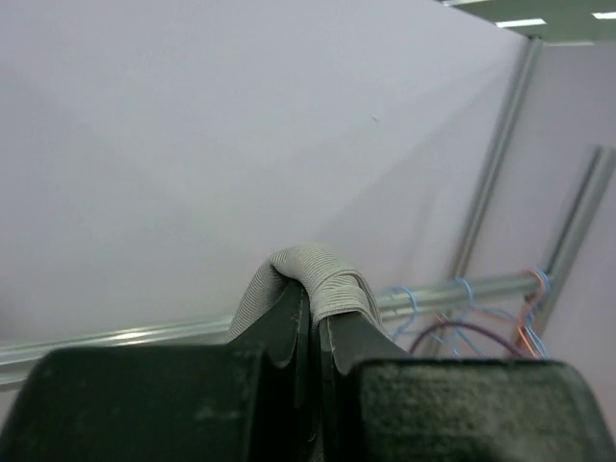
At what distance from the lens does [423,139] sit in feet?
2.53

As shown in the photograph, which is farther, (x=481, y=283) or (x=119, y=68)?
(x=481, y=283)

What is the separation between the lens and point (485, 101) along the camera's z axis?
80.4cm

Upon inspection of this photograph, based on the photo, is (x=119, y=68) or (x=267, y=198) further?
(x=267, y=198)

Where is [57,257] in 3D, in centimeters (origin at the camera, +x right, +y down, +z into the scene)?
(-38.2, 3.9, 55.6)

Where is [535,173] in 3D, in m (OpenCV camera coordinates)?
(0.462, -0.120, 0.772)

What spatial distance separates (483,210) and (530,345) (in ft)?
1.01

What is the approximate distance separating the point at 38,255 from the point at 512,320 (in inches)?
32.96

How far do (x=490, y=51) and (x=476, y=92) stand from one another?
0.08 meters

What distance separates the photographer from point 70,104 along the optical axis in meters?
0.48

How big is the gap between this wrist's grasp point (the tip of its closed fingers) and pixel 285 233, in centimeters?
56.7

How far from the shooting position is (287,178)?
67.1 cm

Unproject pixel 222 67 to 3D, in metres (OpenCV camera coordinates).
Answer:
(-0.133, -0.242, 0.552)

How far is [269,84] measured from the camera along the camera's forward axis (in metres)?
0.59

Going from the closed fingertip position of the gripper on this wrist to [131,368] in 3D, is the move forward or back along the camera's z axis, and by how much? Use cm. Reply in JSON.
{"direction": "back", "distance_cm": 11.6}

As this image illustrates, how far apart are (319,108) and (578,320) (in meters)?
0.65

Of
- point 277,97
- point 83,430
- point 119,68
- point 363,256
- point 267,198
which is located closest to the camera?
point 83,430

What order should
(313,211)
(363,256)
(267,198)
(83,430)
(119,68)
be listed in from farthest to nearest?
(363,256)
(313,211)
(267,198)
(119,68)
(83,430)

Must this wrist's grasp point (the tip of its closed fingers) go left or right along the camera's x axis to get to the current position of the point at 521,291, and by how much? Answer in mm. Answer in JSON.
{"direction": "right", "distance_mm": 360}

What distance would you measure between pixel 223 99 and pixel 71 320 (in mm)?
434

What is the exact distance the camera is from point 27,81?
45.5 centimetres

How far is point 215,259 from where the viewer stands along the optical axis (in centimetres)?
67.4

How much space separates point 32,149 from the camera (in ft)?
1.59

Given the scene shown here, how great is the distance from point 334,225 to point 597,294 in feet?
1.70

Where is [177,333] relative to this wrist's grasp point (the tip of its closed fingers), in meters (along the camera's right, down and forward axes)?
(-0.137, 0.083, 0.227)

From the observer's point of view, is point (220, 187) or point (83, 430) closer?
point (83, 430)

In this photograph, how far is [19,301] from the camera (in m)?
0.56
